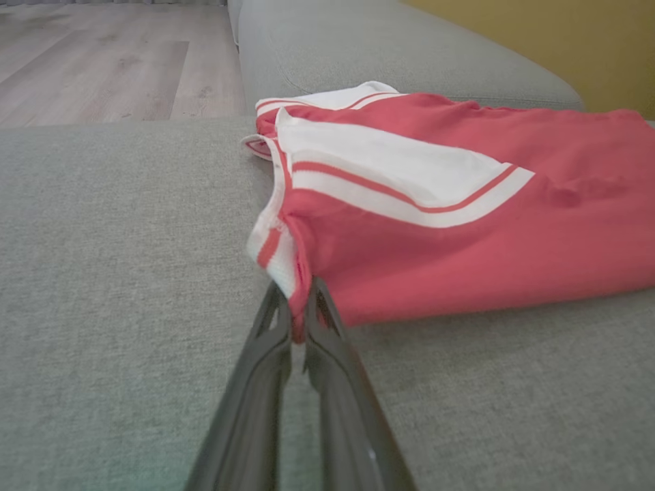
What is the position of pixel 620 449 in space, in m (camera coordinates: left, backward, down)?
(-0.098, -0.112, 0.068)

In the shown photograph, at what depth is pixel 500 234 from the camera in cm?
17.2

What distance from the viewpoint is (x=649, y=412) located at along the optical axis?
0.122 meters

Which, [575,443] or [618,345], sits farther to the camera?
[618,345]

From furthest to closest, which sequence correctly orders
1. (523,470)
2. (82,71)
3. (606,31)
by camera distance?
(82,71), (606,31), (523,470)

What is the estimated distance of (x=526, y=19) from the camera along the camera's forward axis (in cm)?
76.6

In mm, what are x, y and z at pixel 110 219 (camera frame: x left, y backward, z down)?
(111, -160, -14)

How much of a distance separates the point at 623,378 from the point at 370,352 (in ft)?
0.323

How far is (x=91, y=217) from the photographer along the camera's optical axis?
0.528ft

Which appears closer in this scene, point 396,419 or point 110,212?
point 396,419

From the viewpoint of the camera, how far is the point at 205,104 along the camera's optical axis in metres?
1.208

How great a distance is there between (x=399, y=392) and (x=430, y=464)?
2.3 cm

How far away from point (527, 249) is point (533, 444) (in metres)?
0.089

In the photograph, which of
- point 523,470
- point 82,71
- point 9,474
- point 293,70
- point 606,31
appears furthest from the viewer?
point 82,71

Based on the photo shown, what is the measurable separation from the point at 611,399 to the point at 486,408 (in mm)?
51

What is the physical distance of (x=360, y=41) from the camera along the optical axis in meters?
0.583

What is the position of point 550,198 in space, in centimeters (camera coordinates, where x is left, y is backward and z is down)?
(-12.8, -20.2, -2.7)

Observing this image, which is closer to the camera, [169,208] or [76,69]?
[169,208]

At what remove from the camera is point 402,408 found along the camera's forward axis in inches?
4.36

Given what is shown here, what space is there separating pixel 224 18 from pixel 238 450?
117.65 inches

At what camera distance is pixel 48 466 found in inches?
3.29

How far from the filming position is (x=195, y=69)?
1.492 m

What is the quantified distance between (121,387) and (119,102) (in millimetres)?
1383
